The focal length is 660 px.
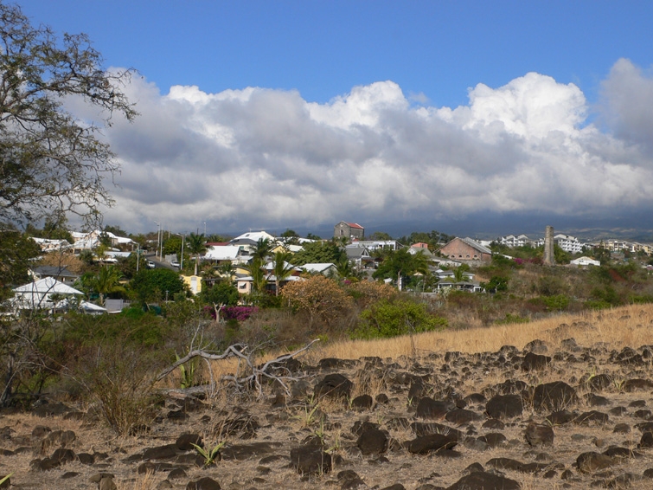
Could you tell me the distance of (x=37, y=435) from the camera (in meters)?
6.78

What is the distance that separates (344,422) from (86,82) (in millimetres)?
5994

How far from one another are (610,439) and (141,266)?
59.7m

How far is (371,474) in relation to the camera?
17.3 ft

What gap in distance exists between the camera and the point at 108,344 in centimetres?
981

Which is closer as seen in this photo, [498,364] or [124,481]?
[124,481]

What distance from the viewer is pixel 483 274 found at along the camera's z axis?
69.7 metres

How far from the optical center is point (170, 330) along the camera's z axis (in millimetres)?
19261

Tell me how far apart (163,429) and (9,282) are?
10.5ft

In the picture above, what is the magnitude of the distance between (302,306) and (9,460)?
29.9 metres

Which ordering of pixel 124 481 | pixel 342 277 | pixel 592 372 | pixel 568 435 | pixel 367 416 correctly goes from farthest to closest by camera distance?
pixel 342 277
pixel 592 372
pixel 367 416
pixel 568 435
pixel 124 481

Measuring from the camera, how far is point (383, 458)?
5691 mm

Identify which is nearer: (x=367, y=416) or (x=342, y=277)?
(x=367, y=416)

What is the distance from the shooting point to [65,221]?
8.86 metres

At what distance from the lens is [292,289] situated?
37.6 metres

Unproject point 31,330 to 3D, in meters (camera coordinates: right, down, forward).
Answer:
(-3.96, 1.14, 8.94)

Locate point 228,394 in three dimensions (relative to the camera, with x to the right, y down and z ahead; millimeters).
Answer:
(-1260, 1925, 8567)

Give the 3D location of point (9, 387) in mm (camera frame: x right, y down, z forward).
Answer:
(-4160, 1871, 8757)

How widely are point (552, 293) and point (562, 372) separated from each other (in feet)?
156

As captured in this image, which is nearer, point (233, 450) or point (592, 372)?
point (233, 450)

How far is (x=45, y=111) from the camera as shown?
904cm

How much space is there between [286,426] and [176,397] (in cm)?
203

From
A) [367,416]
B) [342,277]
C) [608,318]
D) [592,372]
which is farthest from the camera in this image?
[342,277]
